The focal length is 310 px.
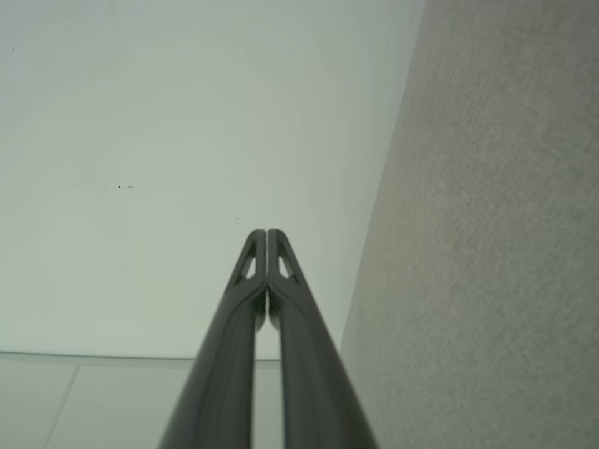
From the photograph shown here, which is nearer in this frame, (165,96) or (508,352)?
(508,352)

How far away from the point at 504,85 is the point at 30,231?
84.2 centimetres

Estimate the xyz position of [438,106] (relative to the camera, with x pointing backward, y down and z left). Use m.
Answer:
(-0.263, -0.098, -0.114)

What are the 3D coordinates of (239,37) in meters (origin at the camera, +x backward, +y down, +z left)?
(-0.480, -0.305, 0.098)

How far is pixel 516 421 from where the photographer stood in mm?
187

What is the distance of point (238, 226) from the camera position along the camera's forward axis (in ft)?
2.193

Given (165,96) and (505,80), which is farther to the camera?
(165,96)

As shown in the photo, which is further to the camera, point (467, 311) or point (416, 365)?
point (416, 365)

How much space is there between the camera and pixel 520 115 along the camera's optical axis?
181mm

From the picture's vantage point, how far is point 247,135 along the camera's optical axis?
56.7 cm

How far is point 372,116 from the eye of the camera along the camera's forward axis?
1.874 ft

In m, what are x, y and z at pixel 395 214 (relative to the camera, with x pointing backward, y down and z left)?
(-0.352, -0.012, -0.105)

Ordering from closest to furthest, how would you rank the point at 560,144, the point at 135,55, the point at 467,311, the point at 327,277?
the point at 560,144, the point at 467,311, the point at 135,55, the point at 327,277

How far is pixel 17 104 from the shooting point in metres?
0.477

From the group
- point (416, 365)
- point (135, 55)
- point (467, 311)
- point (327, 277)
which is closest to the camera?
point (467, 311)

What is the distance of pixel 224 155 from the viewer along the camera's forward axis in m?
0.583

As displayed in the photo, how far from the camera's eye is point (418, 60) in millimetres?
305

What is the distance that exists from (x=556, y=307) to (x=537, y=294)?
0.037 ft

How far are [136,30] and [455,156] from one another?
0.507 meters

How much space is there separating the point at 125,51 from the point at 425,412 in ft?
2.084

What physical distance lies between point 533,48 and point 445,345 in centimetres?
20.8

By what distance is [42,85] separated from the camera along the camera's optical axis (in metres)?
0.469

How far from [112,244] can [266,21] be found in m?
0.555
